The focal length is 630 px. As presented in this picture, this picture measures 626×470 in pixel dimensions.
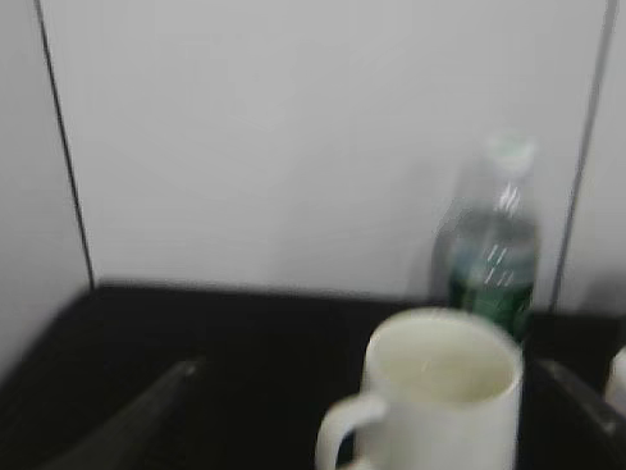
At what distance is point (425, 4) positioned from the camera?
0.429 meters

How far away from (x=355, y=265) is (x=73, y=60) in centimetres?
26.6

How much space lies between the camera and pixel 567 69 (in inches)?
16.99

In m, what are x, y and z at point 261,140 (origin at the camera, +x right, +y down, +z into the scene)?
(-0.039, -0.073, 0.491)

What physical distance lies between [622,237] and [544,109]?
0.122 metres

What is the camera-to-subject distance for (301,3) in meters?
0.440

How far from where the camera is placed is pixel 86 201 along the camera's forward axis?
0.527 meters

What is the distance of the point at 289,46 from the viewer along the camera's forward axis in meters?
0.455

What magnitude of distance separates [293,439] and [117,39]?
0.308m

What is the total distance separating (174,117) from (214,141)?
34 millimetres

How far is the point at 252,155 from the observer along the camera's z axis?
1.634ft

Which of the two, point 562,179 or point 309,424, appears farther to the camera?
point 562,179

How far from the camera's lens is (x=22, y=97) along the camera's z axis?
46.2 centimetres

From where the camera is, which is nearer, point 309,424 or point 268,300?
point 309,424

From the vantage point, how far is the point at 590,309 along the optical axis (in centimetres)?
51.0

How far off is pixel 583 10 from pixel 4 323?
1.483 ft

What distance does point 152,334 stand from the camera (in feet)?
1.513

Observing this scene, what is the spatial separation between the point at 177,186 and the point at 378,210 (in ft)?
0.535

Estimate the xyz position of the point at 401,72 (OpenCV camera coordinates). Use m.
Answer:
(0.063, -0.116, 0.446)

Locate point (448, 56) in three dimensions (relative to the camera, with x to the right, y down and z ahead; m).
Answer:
(0.095, -0.125, 0.438)
